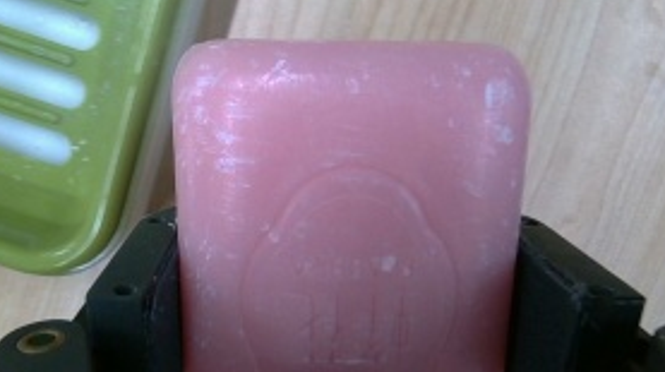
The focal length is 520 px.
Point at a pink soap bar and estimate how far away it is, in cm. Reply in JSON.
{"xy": [349, 142], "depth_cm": 6.2}
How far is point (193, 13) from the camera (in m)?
0.152
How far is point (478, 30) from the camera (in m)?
0.152
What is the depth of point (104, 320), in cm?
6.4
